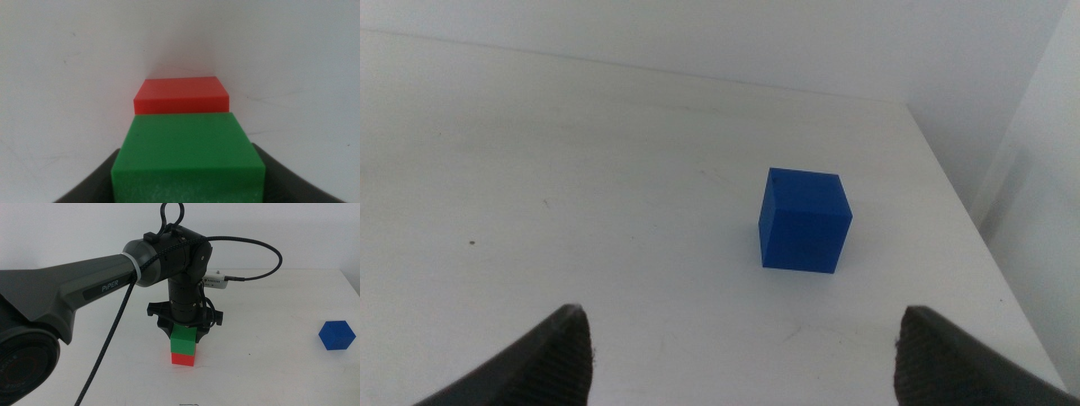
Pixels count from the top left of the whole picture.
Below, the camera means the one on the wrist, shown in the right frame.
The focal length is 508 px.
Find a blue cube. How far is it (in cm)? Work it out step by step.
Location: (805, 218)
Endpoints: (800, 270), (810, 172)
Size in pixels = √((810 − 800)² + (270 − 172)²) = 99 px
Actual size ≈ 7.0 cm
Depth = focal length × actual size / size in pixels = 508 × 7.0 / 99 = 35.9 cm
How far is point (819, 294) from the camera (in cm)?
34.7
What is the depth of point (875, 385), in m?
0.292
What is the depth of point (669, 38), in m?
0.601
